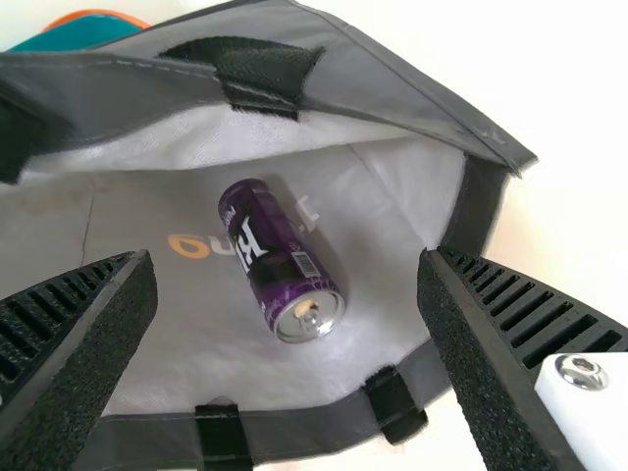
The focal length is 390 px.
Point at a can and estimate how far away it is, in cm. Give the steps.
Location: (281, 261)
Edges: (246, 275), (306, 245)
Size in the image = √((306 − 246)² + (275 − 245)²) = 67 px
True size ≈ 5.1 cm
Depth = focal length × true size ÷ size in the image = 390 × 5.1 ÷ 67 = 29.7 cm
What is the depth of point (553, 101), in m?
0.339
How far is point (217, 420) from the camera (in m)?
0.207
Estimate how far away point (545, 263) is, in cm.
33.6
